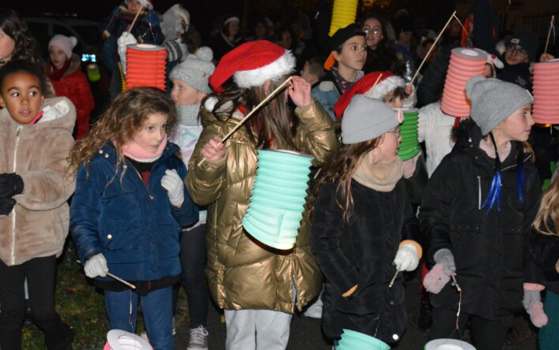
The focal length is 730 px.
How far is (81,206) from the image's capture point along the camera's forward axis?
412cm

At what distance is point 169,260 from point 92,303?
93.3 inches

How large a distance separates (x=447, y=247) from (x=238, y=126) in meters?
1.45

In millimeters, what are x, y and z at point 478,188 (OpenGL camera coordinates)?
(1125, -77, -4232)

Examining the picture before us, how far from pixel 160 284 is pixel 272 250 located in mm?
709

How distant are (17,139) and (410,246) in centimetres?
237

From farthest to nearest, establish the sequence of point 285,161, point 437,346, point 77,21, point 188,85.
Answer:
point 77,21
point 188,85
point 437,346
point 285,161

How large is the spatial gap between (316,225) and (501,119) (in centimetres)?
119

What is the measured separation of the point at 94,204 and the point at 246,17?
21.8m

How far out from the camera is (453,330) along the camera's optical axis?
431cm

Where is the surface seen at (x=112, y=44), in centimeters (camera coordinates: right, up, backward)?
(-165, 129, -719)

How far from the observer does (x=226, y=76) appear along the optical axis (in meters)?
4.18

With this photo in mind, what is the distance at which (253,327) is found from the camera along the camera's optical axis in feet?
14.4

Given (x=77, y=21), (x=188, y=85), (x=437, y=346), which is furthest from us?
(x=77, y=21)

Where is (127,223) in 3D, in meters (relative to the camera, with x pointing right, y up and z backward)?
(-0.88, -0.28, -4.16)

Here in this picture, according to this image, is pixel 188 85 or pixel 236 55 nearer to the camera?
pixel 236 55

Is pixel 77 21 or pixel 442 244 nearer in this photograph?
pixel 442 244

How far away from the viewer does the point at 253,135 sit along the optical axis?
4.18 m

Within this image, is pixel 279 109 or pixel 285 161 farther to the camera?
pixel 279 109

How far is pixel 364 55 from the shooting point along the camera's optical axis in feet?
21.0

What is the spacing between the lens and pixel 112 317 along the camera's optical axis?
4.32 metres

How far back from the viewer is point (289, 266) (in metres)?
4.23

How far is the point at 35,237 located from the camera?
4.26m
